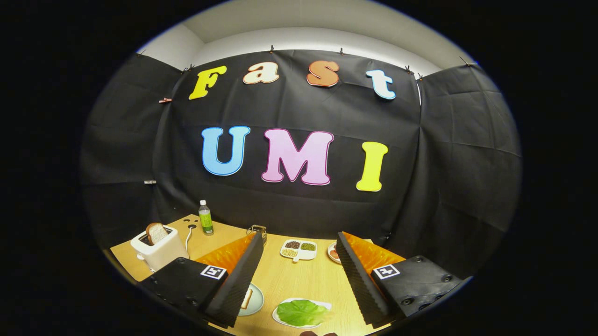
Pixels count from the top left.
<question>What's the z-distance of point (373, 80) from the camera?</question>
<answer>72.7 cm</answer>
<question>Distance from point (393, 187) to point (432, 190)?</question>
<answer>26.1 cm</answer>
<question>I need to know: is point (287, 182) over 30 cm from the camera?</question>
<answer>Yes</answer>
